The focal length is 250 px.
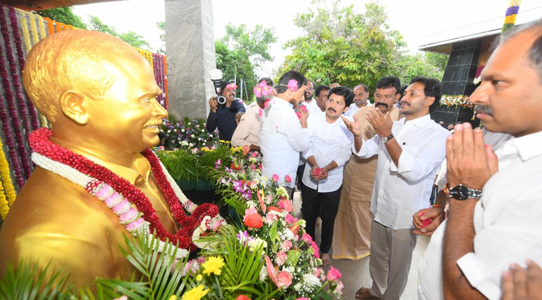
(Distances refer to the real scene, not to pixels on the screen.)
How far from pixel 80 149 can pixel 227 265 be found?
86 centimetres

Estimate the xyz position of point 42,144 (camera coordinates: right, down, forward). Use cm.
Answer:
(-93, -2, 100)

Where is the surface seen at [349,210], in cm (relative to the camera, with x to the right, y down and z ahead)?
(116, 90, 364)

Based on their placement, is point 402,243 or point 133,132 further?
point 402,243

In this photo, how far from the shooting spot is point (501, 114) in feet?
2.87

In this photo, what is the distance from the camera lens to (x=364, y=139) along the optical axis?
3.62 metres

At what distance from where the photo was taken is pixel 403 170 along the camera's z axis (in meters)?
2.07

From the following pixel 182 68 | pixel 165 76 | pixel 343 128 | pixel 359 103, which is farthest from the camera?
pixel 165 76

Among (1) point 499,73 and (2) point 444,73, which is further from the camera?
(2) point 444,73

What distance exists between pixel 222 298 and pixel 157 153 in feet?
8.73

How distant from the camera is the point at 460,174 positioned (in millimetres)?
958

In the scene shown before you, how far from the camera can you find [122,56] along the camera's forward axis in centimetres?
104

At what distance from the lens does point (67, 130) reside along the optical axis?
1047mm

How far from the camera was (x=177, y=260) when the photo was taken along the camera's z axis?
1365mm

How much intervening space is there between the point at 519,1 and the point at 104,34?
3548 millimetres

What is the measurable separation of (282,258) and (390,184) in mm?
1561

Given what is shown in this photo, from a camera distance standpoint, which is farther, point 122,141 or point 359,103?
point 359,103

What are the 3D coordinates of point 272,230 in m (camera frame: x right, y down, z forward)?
(0.01, 0.48, 1.47)

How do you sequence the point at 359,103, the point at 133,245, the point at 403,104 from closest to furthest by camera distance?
the point at 133,245, the point at 403,104, the point at 359,103

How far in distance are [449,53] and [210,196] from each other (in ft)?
44.1

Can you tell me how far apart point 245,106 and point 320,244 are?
324cm

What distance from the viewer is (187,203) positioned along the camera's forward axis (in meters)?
1.76

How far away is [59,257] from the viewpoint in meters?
0.84
